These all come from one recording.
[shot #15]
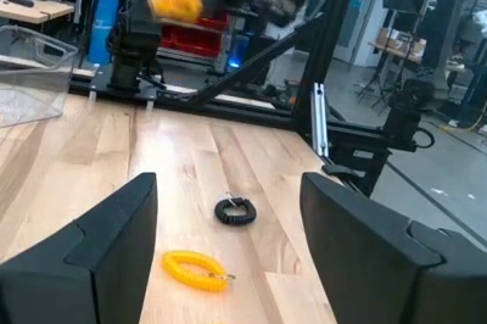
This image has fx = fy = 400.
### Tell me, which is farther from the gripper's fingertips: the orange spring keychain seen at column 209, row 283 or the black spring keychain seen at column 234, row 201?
black spring keychain

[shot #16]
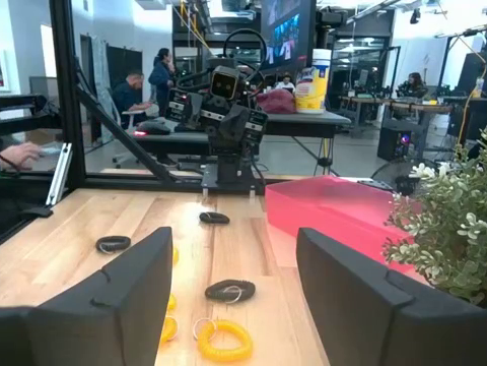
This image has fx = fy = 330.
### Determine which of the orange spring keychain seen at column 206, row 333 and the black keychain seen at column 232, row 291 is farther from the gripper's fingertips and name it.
black keychain

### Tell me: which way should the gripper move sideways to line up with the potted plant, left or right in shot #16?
right

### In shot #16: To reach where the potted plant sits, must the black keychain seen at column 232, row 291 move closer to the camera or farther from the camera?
closer

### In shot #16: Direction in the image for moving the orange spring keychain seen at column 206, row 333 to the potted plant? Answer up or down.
up

